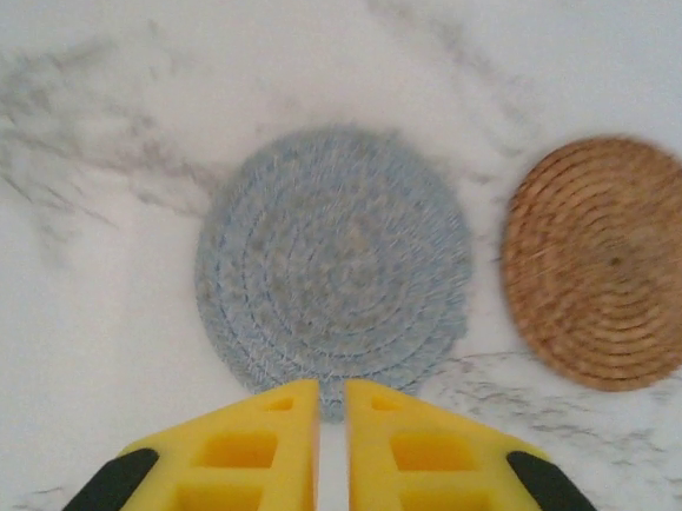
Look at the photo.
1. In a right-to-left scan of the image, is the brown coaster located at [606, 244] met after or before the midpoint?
before
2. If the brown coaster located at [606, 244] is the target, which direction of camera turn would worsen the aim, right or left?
left
